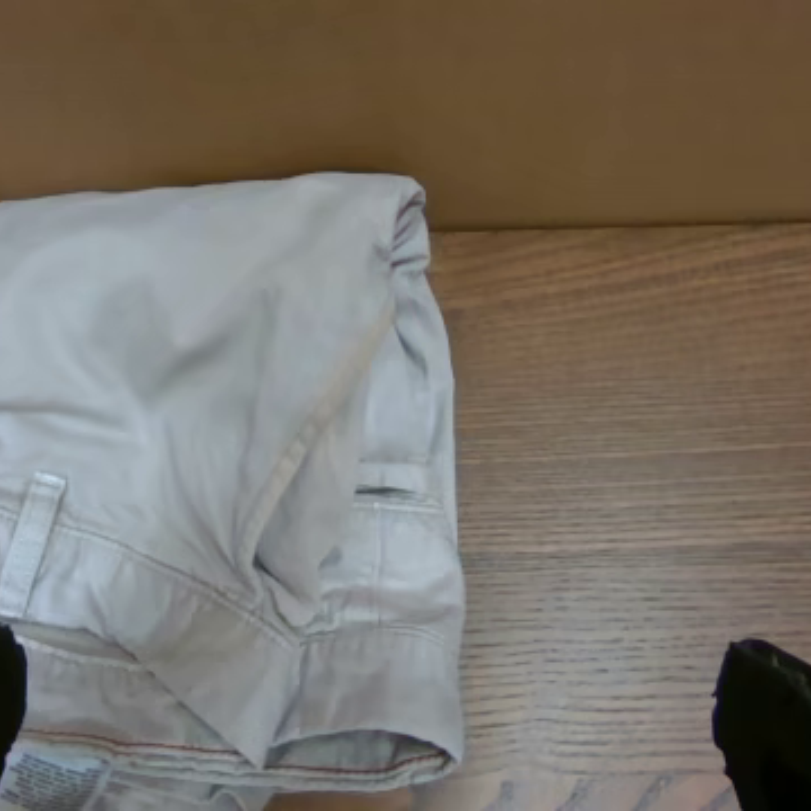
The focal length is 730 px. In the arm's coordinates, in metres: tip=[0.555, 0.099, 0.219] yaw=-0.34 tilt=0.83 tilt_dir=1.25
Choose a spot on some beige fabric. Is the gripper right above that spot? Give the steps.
Beige fabric: at (134, 474)
Spot straight below the gripper: (374, 687)
Offset right in the picture ~ -0.097 m
Offset up in the picture ~ 0.079 m
Picture right, in the arm's axes = (cos(yaw), sin(yaw)) = (cos(-0.34), sin(-0.34)) = (0.943, -0.333)
Picture up, in the arm's axes = (-sin(yaw), cos(yaw)) = (0.333, 0.943)
Move = offset right * picture right + offset up * picture up = -0.097 * (0.943, -0.333) + 0.079 * (0.333, 0.943) = (-0.065, 0.107) m
Target = tip + move = (0.555, 0.099) + (-0.065, 0.107) = (0.490, 0.206) m
Length of the move = sqrt((-0.065)**2 + 0.107**2) = 0.125 m
Lined up (within 0.02 m)? 0.125 >= 0.02, so no
